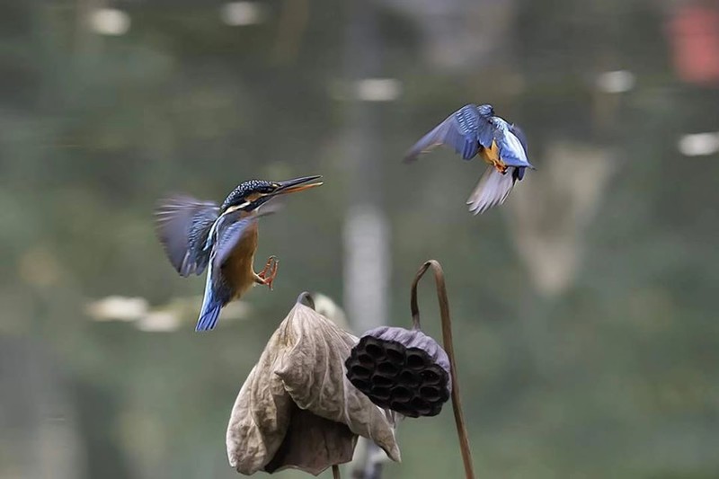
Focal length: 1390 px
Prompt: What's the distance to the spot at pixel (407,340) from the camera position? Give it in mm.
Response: 1095 millimetres

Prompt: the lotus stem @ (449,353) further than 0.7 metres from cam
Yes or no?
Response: Yes

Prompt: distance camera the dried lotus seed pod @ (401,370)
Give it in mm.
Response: 1094 millimetres

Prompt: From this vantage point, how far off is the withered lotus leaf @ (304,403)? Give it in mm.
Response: 1143 millimetres

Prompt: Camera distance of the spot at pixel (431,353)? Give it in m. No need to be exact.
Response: 1.09 metres

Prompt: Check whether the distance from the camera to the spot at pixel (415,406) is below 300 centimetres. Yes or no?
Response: Yes

